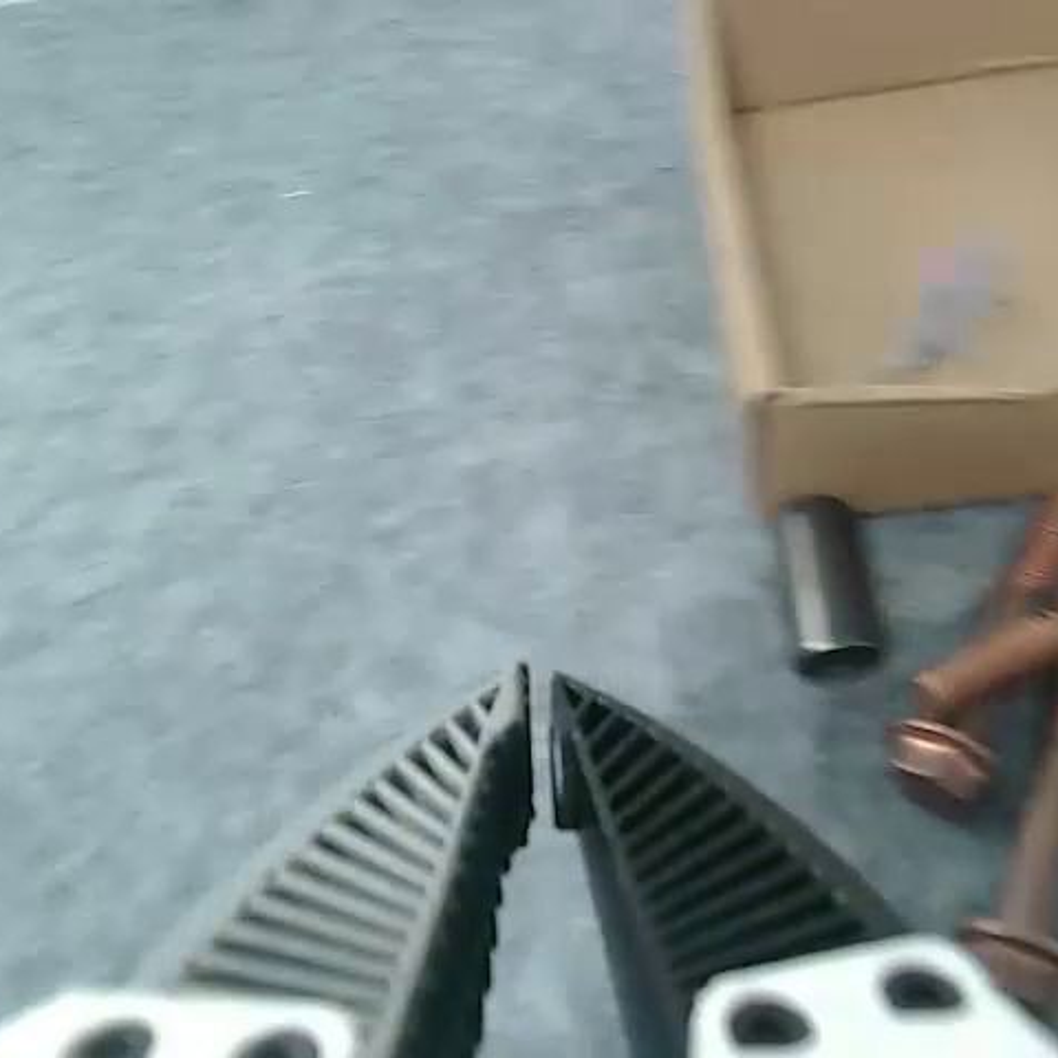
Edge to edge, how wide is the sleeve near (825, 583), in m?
0.017m
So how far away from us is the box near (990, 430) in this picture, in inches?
7.6in
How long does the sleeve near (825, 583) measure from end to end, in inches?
1.4in
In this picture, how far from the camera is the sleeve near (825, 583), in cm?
18.7cm
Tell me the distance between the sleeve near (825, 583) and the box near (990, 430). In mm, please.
44mm
